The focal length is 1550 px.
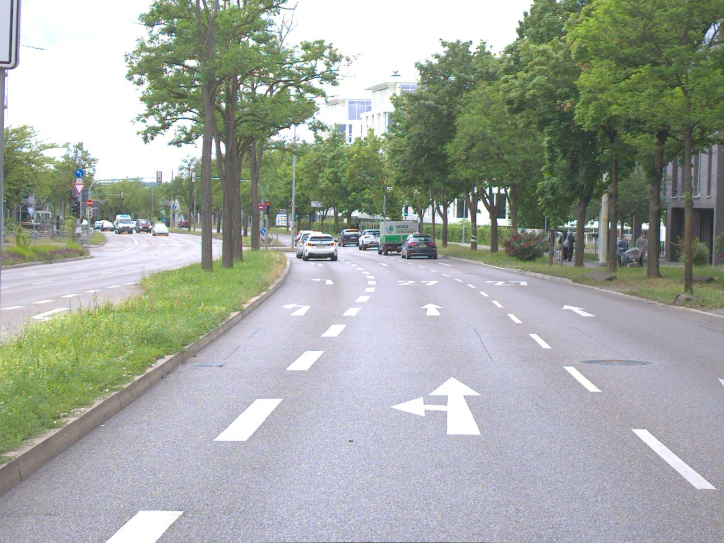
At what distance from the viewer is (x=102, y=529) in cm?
825

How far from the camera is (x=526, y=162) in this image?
74644 mm

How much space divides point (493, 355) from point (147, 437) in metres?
8.71

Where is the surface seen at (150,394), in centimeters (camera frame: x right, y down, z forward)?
(-202, 117, 1485)

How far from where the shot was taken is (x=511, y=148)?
7463cm

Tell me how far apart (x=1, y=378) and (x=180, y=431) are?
1.85 meters

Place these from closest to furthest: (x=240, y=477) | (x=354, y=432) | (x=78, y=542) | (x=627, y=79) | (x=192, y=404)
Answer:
(x=78, y=542), (x=240, y=477), (x=354, y=432), (x=192, y=404), (x=627, y=79)

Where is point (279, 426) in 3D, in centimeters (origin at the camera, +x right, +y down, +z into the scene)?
(-67, 126, 1268)

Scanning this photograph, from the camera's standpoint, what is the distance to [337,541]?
25.9 feet

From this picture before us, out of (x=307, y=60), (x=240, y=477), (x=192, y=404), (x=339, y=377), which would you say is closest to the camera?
(x=240, y=477)

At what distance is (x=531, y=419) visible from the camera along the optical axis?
43.4 ft

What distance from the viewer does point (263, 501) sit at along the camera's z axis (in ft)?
29.7

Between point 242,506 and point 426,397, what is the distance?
6.20m

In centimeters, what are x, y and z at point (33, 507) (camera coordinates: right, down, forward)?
(-189, 135, 894)

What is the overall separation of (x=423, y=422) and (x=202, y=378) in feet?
15.1

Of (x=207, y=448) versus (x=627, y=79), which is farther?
(x=627, y=79)

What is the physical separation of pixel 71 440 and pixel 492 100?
224ft

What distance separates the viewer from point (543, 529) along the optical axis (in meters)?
8.22

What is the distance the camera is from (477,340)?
23.0 m

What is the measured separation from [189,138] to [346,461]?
55.6m

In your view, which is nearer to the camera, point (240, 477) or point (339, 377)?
point (240, 477)

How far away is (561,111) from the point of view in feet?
172
